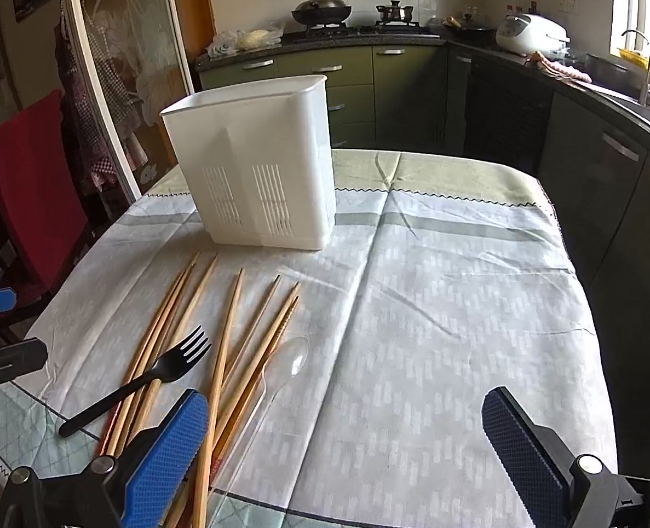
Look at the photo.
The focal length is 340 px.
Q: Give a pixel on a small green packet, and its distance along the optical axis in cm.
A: small green packet not found
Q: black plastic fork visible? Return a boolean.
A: true
